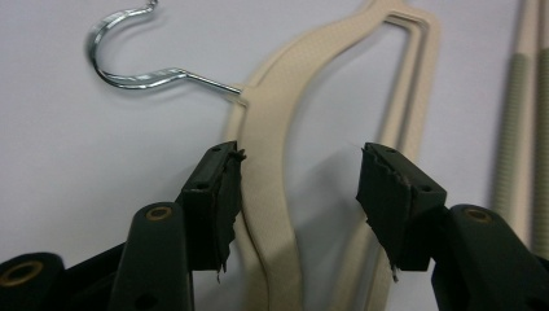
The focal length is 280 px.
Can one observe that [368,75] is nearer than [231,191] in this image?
No

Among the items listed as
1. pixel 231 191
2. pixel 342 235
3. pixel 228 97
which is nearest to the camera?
pixel 231 191

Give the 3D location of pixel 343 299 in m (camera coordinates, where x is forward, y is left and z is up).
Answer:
(0.100, -0.025, -0.052)

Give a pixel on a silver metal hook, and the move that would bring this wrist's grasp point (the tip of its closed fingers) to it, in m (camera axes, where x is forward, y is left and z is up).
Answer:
[171,75], offset (0.022, 0.060, 0.046)

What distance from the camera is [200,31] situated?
14.6 centimetres

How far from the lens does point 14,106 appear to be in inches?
5.09

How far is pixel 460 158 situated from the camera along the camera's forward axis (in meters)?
0.121

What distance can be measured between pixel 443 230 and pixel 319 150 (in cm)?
6.2

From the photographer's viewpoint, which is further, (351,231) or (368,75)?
(368,75)

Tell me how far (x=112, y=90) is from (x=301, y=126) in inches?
3.59

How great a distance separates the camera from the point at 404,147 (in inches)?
4.82

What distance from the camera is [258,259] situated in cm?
10.5

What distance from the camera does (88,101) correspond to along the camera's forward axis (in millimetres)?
130

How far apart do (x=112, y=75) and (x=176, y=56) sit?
0.105ft

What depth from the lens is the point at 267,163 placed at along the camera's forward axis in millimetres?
108

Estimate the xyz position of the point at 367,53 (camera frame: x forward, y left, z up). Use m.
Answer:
(0.141, -0.047, 0.052)

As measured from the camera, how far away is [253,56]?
0.462ft
